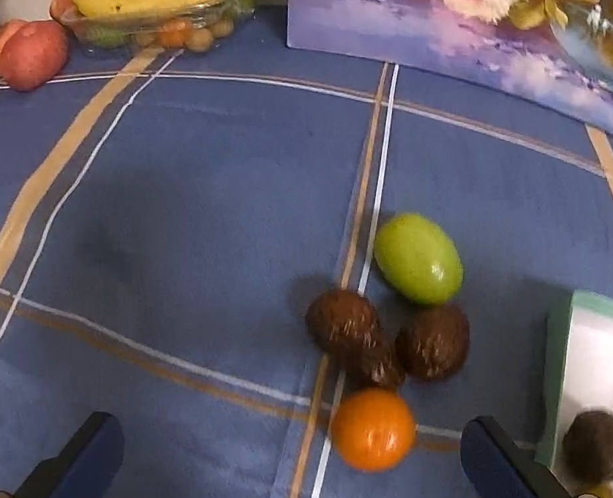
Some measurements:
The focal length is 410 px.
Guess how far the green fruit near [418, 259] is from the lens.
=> 18.7 cm
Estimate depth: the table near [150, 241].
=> 22.1 cm
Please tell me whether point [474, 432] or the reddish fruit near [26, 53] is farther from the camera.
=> the reddish fruit near [26, 53]
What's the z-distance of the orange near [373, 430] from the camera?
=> 14.7 cm
